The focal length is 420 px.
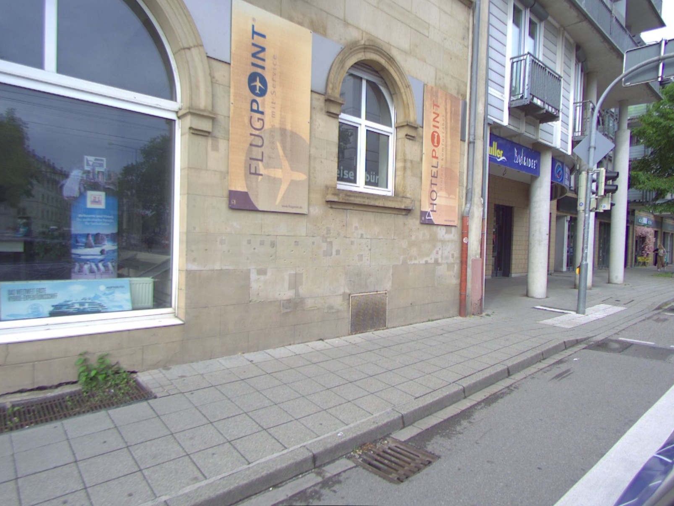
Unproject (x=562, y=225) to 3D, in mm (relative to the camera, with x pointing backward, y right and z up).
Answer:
(-22672, 12102, 1441)

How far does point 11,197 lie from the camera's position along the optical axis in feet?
11.5

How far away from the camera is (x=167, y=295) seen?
14.5 ft

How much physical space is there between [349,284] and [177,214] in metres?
2.48

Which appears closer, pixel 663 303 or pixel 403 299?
pixel 403 299

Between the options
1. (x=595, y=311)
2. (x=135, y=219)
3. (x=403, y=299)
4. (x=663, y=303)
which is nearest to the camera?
(x=135, y=219)

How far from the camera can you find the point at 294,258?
17.0 ft

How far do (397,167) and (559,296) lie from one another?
7487 millimetres

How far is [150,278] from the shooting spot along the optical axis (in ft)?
14.6

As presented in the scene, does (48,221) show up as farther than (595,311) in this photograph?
No

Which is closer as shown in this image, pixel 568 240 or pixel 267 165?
pixel 267 165

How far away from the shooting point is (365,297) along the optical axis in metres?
6.09

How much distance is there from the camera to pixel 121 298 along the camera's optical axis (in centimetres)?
423

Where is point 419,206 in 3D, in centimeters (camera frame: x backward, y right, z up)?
(-683, 134, 72)

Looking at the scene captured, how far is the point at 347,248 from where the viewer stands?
5.79 meters

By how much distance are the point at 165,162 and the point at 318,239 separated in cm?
205

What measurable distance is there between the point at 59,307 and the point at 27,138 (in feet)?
25.0

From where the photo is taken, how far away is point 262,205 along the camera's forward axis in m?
4.85

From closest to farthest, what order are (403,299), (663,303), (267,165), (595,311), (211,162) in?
(211,162)
(267,165)
(403,299)
(595,311)
(663,303)

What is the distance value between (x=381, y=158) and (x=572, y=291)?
9.02 metres

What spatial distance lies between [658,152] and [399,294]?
87.0 ft

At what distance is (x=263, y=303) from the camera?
4.92 m

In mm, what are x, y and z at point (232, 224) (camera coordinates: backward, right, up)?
(-4606, -1160, 309)
